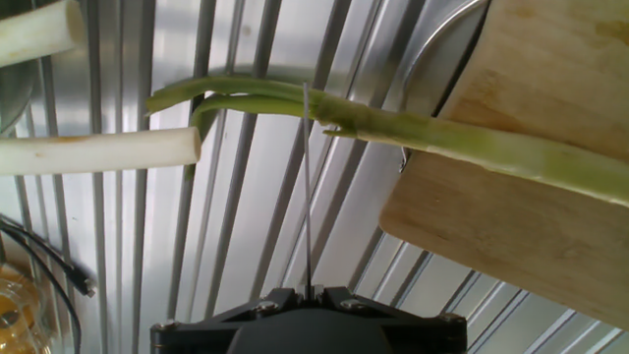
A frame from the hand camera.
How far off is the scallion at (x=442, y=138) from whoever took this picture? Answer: Estimated at 25.8 cm.
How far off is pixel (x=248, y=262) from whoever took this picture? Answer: Estimated at 38.7 cm.
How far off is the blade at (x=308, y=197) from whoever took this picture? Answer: Estimated at 32.0 cm.
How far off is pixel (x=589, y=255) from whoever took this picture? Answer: Estimated at 29.1 cm.
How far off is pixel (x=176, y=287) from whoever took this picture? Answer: Estimated at 42.9 cm.
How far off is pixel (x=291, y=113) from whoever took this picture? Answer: Estimated at 28.9 cm.
